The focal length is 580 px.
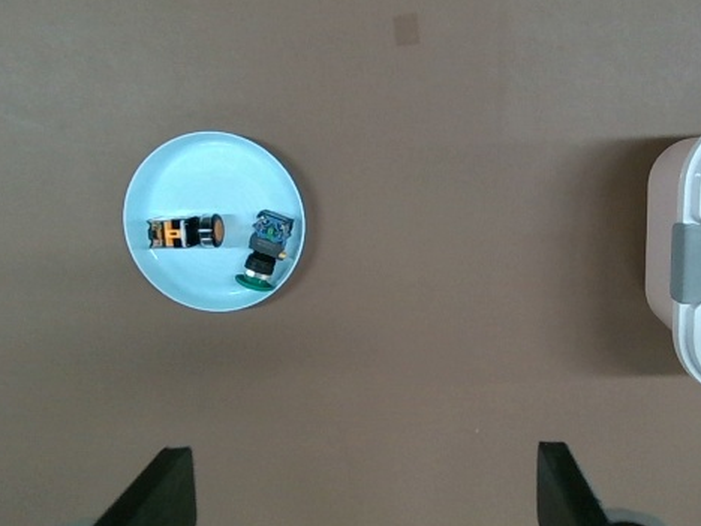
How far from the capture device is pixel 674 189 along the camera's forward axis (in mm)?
447

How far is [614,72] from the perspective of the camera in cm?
54.9

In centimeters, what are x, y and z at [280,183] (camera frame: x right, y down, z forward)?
(-7.0, -8.2, 60.1)

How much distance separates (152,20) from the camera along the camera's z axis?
585 millimetres

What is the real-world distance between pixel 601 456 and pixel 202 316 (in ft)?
1.523

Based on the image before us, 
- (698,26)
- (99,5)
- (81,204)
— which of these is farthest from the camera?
(81,204)

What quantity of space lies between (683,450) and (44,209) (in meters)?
0.740

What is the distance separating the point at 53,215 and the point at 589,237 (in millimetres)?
562

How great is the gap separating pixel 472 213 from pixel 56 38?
0.456 m

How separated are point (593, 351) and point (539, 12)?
35.6 cm

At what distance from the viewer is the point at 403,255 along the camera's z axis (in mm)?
607

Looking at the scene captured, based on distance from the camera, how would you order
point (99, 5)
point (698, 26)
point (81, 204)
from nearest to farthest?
point (698, 26) → point (99, 5) → point (81, 204)

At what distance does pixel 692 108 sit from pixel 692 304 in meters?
0.233

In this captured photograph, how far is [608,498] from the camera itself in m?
0.640

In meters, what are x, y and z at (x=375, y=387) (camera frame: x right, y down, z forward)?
(0.028, 0.135, 0.639)

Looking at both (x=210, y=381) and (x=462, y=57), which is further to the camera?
(x=210, y=381)

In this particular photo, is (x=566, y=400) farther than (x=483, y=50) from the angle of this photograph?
Yes

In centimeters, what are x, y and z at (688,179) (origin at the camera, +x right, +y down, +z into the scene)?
(26.0, -6.4, 42.1)

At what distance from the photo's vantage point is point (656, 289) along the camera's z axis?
52.6 cm

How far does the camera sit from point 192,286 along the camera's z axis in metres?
0.633

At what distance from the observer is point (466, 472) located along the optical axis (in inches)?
25.57

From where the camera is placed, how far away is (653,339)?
0.598 m

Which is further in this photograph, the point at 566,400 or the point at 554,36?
the point at 566,400
